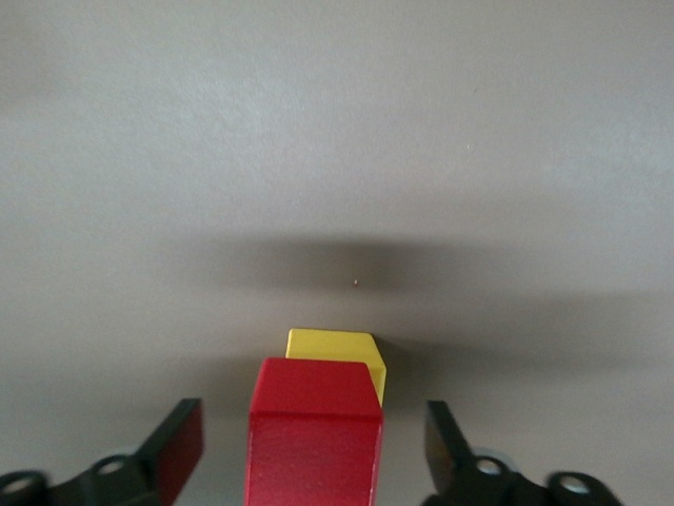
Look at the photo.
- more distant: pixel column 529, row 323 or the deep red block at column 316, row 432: pixel column 529, row 323
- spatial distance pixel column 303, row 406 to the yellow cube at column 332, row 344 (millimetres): 65
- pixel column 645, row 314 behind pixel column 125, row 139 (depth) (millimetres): 38
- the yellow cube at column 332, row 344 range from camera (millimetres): 218
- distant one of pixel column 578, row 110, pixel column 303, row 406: pixel column 578, row 110
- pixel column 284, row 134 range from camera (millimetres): 218
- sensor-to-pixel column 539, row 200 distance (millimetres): 233
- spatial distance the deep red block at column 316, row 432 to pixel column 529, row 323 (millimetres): 158
